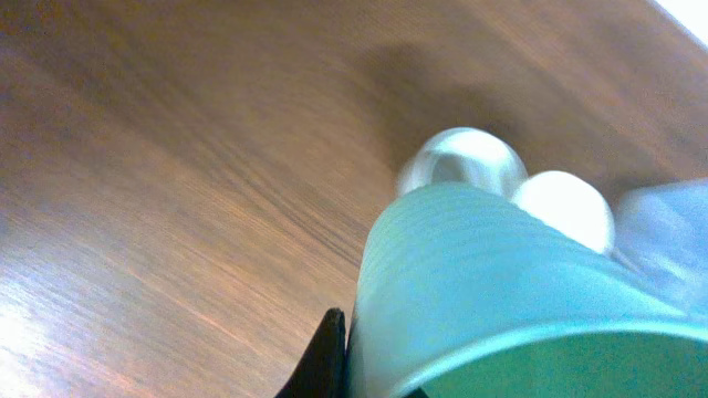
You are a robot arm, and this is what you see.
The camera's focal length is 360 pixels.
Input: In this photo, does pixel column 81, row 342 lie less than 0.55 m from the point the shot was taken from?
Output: Yep.
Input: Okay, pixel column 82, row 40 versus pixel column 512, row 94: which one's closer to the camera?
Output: Pixel column 82, row 40.
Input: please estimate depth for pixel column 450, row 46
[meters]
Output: Roughly 0.351 m.
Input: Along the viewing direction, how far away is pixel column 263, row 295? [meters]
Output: Roughly 0.312 m.
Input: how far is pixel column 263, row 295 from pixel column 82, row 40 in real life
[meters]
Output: Roughly 0.261 m.
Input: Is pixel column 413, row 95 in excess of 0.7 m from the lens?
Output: Nope.
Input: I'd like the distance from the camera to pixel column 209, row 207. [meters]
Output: Roughly 0.307 m.
